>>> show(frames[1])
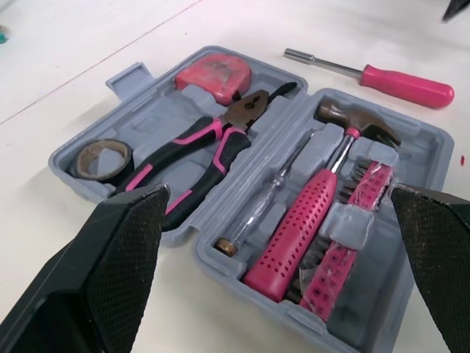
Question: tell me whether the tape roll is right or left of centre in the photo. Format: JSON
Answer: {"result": "left"}

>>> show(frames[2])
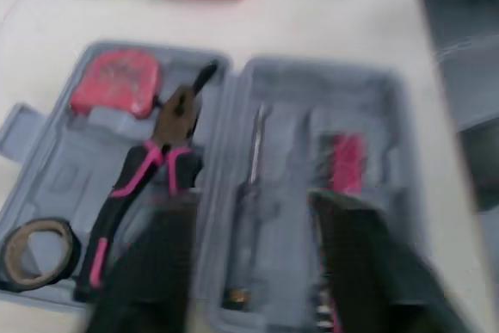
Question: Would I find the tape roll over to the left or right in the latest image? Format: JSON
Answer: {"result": "left"}

